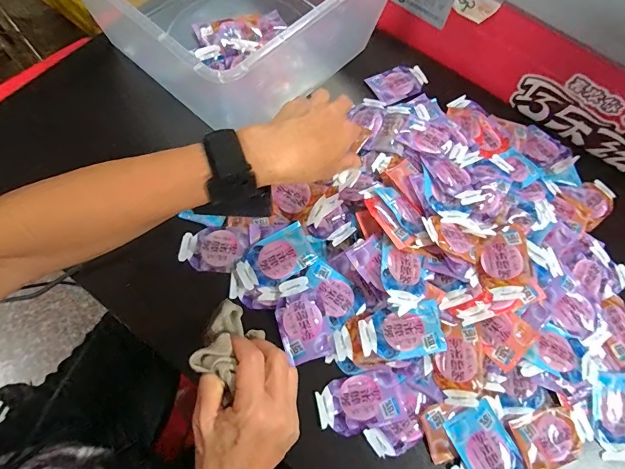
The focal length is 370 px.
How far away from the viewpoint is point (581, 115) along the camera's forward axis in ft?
1.485

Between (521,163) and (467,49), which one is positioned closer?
(521,163)

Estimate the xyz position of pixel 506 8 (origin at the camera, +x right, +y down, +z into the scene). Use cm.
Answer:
(22.0, -25.7, 42.0)

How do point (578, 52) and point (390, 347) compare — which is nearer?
point (390, 347)

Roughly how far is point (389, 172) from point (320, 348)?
0.201 meters

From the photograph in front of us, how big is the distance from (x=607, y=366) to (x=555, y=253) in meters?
0.117

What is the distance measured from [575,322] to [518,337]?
0.239ft

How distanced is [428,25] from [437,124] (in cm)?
15.5

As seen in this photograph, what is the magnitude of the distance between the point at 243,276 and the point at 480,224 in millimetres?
247

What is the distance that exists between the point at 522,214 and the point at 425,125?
0.147m

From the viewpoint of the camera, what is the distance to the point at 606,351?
1.201 feet

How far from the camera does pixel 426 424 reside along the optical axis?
33.8 cm

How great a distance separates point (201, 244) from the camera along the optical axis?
384 millimetres

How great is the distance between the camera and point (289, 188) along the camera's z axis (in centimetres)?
39.2

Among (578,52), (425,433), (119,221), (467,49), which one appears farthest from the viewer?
(467,49)

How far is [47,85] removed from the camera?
49.7cm

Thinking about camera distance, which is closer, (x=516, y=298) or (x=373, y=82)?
(x=516, y=298)

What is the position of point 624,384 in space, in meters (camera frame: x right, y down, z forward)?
(0.302, 0.145, 0.359)

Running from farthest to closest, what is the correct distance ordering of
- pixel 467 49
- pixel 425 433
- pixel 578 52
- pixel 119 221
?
pixel 467 49 → pixel 578 52 → pixel 425 433 → pixel 119 221

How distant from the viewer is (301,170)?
0.288 metres

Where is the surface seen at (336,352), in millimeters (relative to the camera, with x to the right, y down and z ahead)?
(23, 113, 353)

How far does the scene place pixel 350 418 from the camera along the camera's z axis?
0.338m

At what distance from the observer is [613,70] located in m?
0.409
